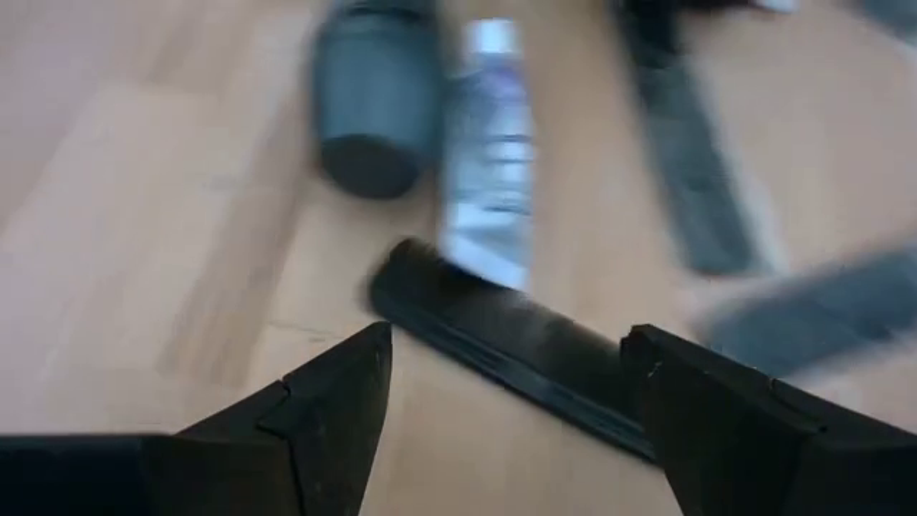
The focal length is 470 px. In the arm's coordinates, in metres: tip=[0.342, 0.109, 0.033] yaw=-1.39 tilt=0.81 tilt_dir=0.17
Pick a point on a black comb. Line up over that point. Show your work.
Black comb: at (502, 337)
Going straight down, the gripper lands at: (494, 374)
Error right in the picture ≈ 0.003 m
Error up in the picture ≈ 0.012 m
Picture right, in the arm's axes = (cos(yaw), sin(yaw)) = (cos(-1.39), sin(-1.39)) = (0.180, -0.984)
Picture up, in the arm's axes = (-sin(yaw), cos(yaw)) = (0.984, 0.180)
Move = error right × picture right + error up × picture up = 0.003 × (0.180, -0.984) + 0.012 × (0.984, 0.180) = (0.012, -0.001) m
Goal = tip + move = (0.342, 0.109) + (0.012, -0.001) = (0.354, 0.108) m
Distance to move = √(0.012² + (-0.001)²) = 0.012 m
Already lined up (within 0.02 m)? 0.012 < 0.02, so yes
